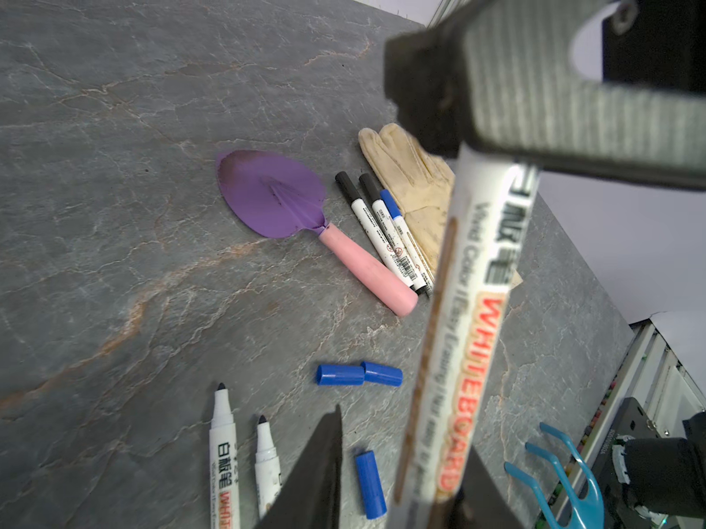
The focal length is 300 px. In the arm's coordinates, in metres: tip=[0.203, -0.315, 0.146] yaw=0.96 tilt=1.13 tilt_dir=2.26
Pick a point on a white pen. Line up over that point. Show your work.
White pen: at (223, 428)
Spot straight below the gripper: (281, 455)
Error right in the image: about -0.039 m
Error up in the image: about 0.012 m
Image right, in the arm's axes = (cos(yaw), sin(yaw)) = (cos(0.96), sin(0.96)) = (0.574, 0.819)
Image up, in the arm's axes = (-sin(yaw), cos(yaw)) = (-0.819, 0.574)
Move = error right * image right + error up * image up = -0.039 * (0.574, 0.819) + 0.012 * (-0.819, 0.574) = (-0.032, -0.025) m
New position = tip + move = (0.203, -0.315) + (-0.032, -0.025) = (0.171, -0.340) m
Distance to move = sqrt((-0.032)^2 + (-0.025)^2) = 0.041 m
Already lined up (within 0.02 m)? 0.041 >= 0.02, so no
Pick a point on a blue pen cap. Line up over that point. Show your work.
Blue pen cap: at (387, 375)
Spot straight below the gripper: (281, 455)
Error right in the image: about 0.069 m
Error up in the image: about 0.050 m
Image right, in the arm's axes = (cos(yaw), sin(yaw)) = (cos(0.96), sin(0.96)) = (0.574, 0.819)
Image up, in the arm's axes = (-sin(yaw), cos(yaw)) = (-0.819, 0.574)
Move = error right * image right + error up * image up = 0.069 * (0.574, 0.819) + 0.050 * (-0.819, 0.574) = (-0.001, 0.085) m
New position = tip + move = (0.203, -0.315) + (-0.001, 0.085) = (0.202, -0.230) m
Distance to move = sqrt((-0.001)^2 + 0.085^2) = 0.085 m
Already lined up (within 0.02 m)? 0.085 >= 0.02, so no
